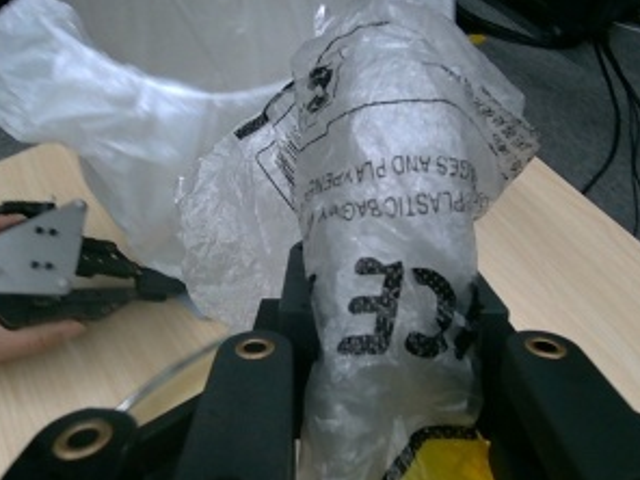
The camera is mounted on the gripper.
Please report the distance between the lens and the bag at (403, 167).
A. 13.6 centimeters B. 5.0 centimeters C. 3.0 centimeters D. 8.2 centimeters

D.

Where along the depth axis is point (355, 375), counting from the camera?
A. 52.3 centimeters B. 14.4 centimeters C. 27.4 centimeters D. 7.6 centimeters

D.

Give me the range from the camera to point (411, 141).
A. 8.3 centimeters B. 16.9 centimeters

A.

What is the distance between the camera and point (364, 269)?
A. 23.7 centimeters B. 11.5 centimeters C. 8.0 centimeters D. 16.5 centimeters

C.

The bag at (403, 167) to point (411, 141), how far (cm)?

0.5 centimeters.

